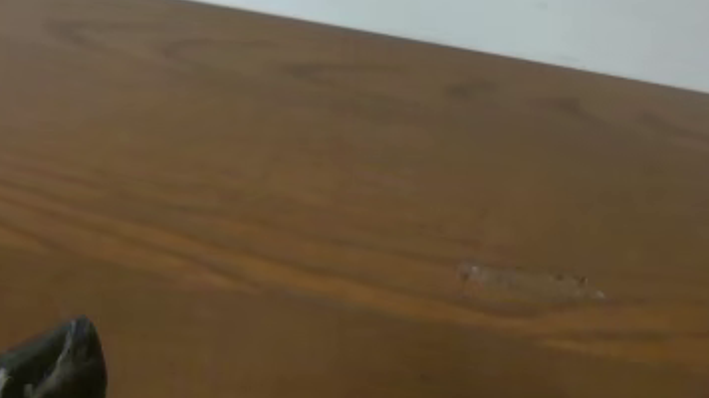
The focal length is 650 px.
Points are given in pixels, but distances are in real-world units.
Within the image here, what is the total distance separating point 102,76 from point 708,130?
1.607 ft

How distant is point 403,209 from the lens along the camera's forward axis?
396mm

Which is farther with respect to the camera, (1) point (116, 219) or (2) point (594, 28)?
(2) point (594, 28)

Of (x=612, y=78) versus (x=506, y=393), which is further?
(x=612, y=78)

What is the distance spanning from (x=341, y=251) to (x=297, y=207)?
44 millimetres

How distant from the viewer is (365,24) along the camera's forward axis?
0.606 meters

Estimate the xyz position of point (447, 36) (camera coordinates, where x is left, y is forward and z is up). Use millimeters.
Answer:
(-89, 598, 154)

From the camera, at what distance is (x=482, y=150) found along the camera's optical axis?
18.13 inches

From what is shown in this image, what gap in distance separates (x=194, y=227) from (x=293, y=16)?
0.312m

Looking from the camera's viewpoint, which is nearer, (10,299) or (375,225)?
(10,299)

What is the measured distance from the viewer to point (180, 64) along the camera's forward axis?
1.683 feet

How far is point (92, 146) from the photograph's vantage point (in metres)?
0.418

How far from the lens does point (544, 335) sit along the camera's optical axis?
327 millimetres

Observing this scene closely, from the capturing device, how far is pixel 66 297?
1.051ft

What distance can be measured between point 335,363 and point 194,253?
100 mm

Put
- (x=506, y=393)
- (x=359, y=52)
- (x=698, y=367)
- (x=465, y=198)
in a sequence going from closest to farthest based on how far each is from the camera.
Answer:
(x=506, y=393) → (x=698, y=367) → (x=465, y=198) → (x=359, y=52)

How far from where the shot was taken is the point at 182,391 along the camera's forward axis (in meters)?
0.285

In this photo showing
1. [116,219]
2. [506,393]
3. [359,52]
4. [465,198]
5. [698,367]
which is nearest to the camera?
[506,393]

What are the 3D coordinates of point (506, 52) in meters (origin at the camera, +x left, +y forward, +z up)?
(-0.146, 0.598, 0.140)

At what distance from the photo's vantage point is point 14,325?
30.4 cm

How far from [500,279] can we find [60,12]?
44.3cm

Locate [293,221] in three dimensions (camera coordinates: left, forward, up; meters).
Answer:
(0.034, 0.378, -0.012)

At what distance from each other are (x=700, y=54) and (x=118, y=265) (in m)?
0.523
